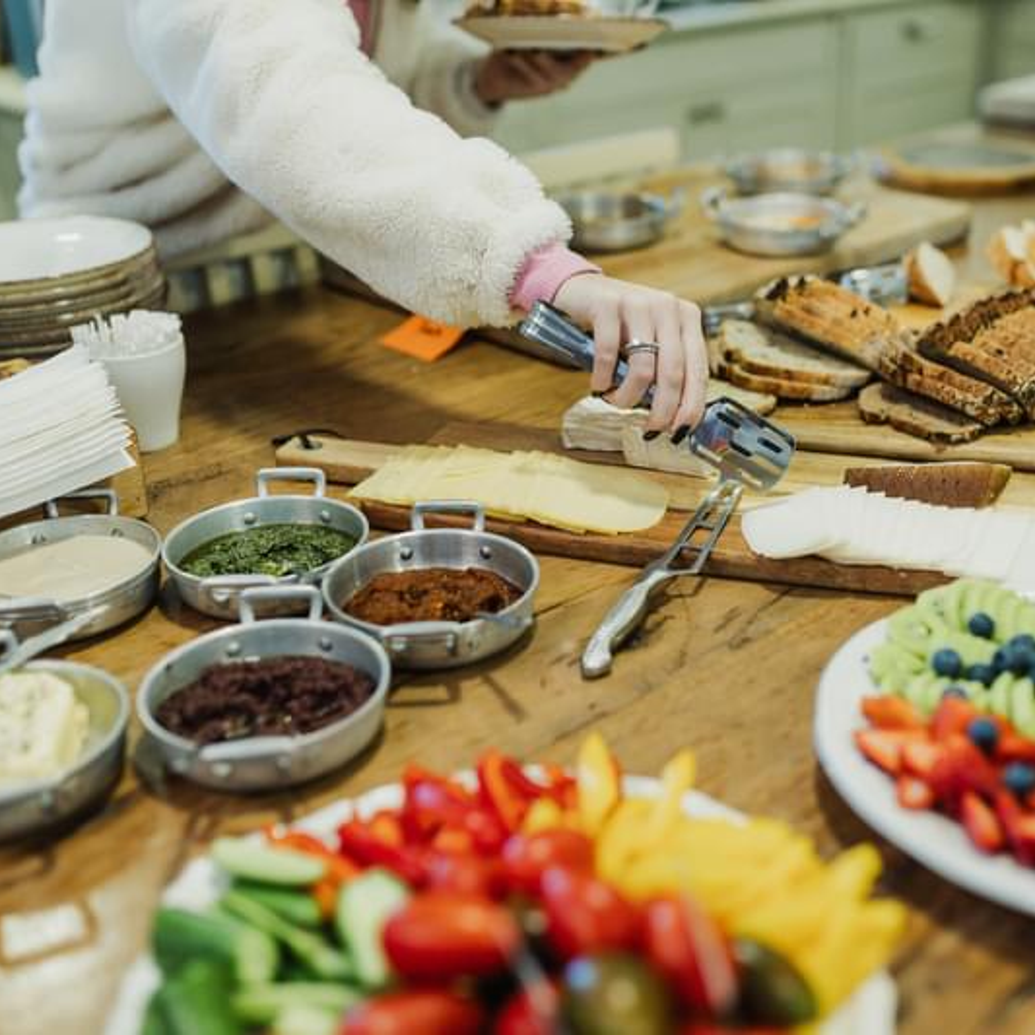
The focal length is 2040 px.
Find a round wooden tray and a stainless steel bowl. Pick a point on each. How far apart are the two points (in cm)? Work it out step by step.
Round wooden tray: pixel (969, 166), depth ≈ 207.0 cm
Stainless steel bowl: pixel (257, 647), depth ≈ 109.5 cm
Offset in the image plane ≈ 69.1 cm
Depth offset = 207.0 − 109.5 = 97.5 cm
Distance = √(offset in the image plane² + depth offset²) = √(69.1² + 97.5²) = 119.5 cm
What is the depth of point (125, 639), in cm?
116.0
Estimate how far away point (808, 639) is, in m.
1.159
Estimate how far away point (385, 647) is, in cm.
110.5
